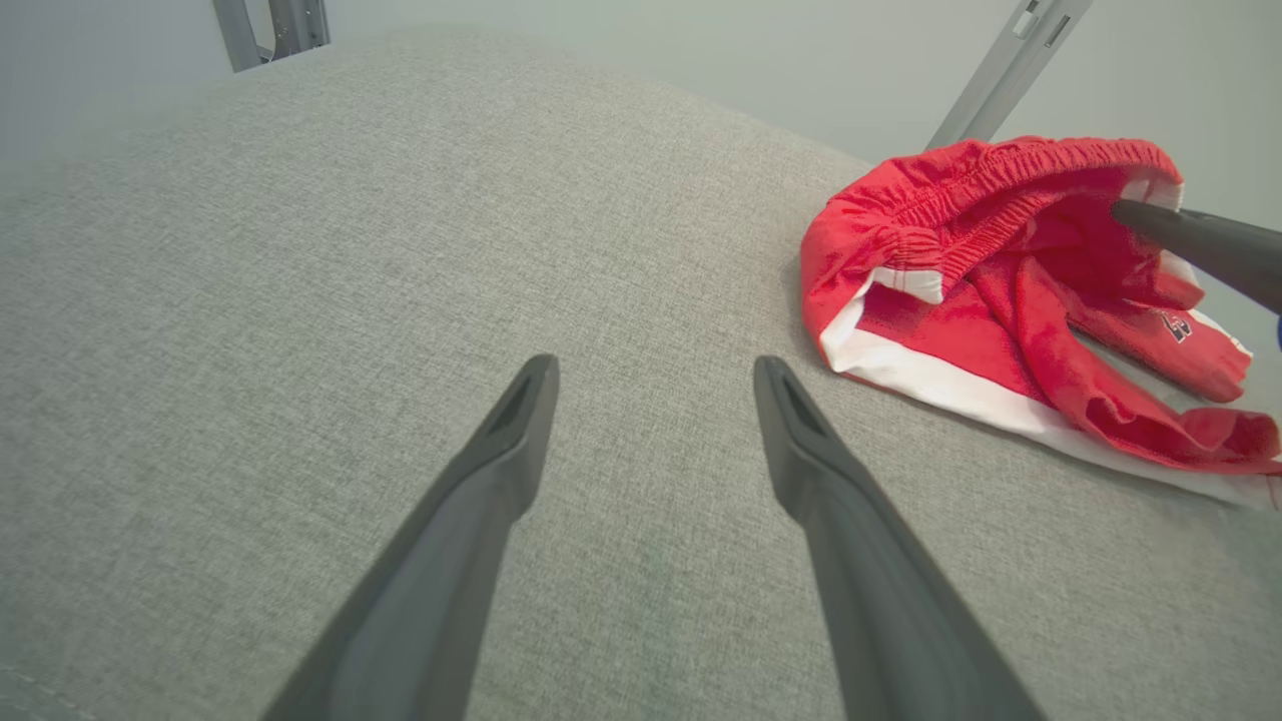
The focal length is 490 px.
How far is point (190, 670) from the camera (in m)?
0.103
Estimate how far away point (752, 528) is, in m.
0.152
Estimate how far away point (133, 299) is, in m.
0.150
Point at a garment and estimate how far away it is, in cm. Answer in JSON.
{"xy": [1012, 301], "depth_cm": 23.4}
